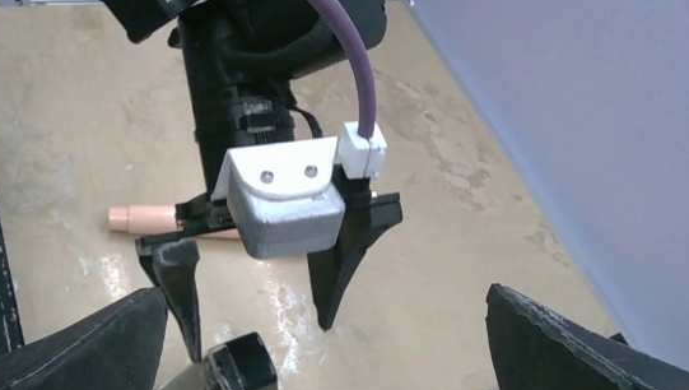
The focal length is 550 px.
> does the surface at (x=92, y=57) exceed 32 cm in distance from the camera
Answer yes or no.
Yes.
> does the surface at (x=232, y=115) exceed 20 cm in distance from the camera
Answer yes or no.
Yes.
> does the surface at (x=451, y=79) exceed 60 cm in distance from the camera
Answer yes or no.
Yes.
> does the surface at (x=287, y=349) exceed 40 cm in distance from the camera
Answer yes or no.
Yes.
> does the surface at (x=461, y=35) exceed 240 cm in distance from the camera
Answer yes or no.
No.
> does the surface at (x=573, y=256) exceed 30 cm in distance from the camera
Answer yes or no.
Yes.
